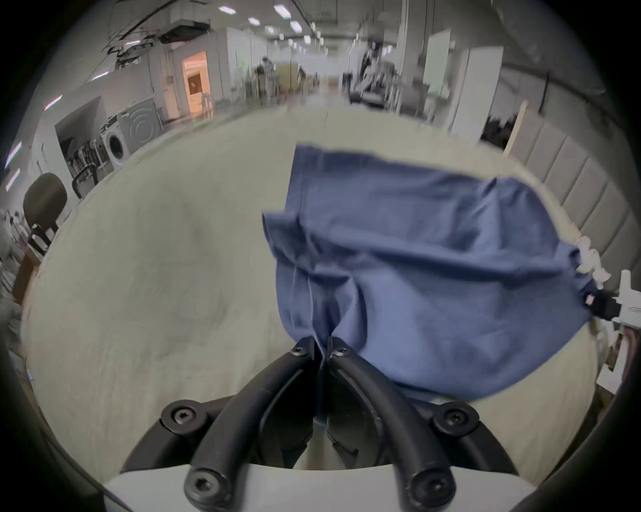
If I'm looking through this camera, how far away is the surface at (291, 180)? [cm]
22.1
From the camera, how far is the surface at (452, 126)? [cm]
220.8
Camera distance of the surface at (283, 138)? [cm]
33.5
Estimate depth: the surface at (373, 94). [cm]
271.2
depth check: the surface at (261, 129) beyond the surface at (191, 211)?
Yes.
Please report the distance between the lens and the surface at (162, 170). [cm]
28.2
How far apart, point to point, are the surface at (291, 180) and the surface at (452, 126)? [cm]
371.0
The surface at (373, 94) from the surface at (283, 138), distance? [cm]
391.9
